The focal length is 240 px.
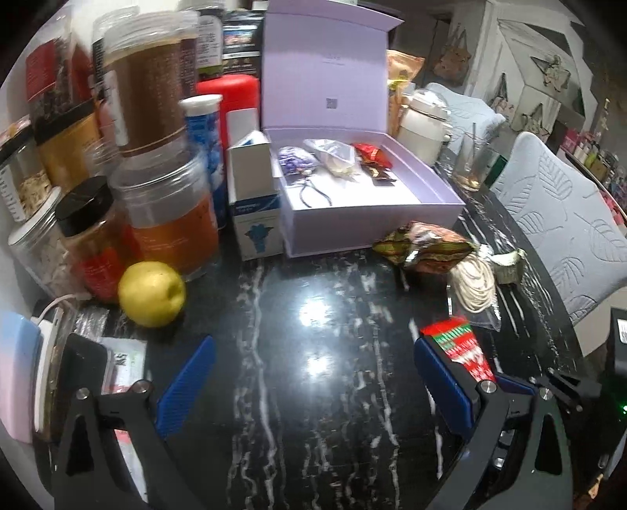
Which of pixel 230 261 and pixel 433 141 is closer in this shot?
pixel 230 261

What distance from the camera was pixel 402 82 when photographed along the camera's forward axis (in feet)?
1.057

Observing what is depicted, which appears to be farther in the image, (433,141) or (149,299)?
(433,141)

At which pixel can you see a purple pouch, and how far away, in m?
(296, 159), 0.309 m

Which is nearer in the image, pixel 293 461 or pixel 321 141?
pixel 293 461

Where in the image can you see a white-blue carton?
(255,196)

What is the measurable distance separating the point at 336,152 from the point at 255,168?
19.8 cm

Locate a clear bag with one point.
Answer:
[337,155]

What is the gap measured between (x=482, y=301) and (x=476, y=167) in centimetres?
31.9

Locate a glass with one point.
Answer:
[474,165]

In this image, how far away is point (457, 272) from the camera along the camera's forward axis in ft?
0.724

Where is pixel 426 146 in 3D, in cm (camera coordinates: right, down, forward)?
(21.7, -22.4, 37.8)

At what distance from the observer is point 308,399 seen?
0.515 ft

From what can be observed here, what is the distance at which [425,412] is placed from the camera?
15.3cm

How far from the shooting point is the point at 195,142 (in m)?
0.168

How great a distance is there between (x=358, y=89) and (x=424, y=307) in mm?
360

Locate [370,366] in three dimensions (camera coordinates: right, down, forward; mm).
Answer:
(47, 81, 178)

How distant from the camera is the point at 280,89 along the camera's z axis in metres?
0.299

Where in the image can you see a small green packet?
(510, 267)

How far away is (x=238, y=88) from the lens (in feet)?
0.655

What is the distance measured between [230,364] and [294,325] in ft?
0.201

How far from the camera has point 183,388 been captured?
72 millimetres

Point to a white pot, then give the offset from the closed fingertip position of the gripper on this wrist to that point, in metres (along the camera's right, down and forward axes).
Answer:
(425, 126), offset (0.206, -0.288, 0.218)
